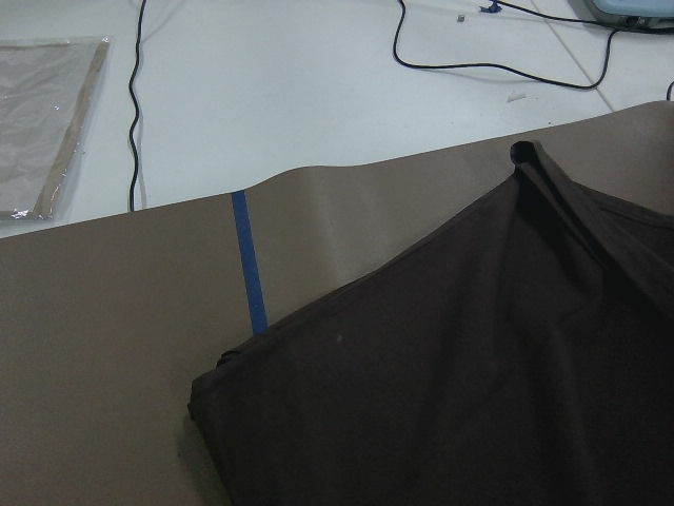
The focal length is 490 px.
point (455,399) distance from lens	0.27 meters
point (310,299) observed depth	0.32 meters
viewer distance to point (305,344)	0.28 meters
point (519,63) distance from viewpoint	0.58 meters
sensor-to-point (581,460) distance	0.26 meters
